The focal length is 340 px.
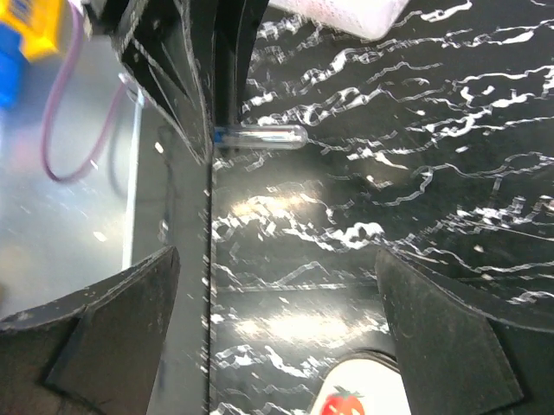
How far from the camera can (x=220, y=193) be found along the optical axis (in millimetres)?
435

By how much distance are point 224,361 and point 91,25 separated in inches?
13.39

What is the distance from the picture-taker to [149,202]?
18.38 inches

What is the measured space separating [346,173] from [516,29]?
23.1 centimetres

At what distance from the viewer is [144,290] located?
11.1 cm

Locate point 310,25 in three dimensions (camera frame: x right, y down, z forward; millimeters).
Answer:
(40, -247, 446)

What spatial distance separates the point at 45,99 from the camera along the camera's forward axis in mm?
608

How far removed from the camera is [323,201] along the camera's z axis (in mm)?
385

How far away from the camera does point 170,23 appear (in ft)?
0.59

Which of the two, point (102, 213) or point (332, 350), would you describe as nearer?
point (332, 350)

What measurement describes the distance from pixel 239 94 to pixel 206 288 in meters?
0.27

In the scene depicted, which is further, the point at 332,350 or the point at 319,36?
the point at 319,36

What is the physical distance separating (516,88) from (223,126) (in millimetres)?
313

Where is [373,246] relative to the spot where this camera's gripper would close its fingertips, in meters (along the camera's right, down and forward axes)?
(0.099, 0.018, 0.205)

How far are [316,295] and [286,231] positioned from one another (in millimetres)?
79

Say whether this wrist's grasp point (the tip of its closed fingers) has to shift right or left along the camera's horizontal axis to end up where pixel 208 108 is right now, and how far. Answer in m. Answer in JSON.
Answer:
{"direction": "left", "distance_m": 0.039}

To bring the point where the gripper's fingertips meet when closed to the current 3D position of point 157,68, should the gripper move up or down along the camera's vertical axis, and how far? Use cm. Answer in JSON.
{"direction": "up", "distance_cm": 10.2}

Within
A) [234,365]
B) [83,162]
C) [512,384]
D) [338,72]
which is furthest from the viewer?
[83,162]

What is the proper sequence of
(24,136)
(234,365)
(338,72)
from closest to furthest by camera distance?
1. (234,365)
2. (338,72)
3. (24,136)

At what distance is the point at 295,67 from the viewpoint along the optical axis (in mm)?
439

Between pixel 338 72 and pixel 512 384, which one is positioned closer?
pixel 512 384

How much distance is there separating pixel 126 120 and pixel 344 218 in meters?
0.37

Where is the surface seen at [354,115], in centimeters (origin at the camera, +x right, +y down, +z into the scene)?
(8.6, -11.2, 39.5)

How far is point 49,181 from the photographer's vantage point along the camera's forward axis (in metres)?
0.55

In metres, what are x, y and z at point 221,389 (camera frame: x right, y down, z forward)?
(-0.066, 0.199, 0.376)

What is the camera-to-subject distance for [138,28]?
0.580 ft

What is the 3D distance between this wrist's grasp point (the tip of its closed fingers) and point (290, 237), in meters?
0.24
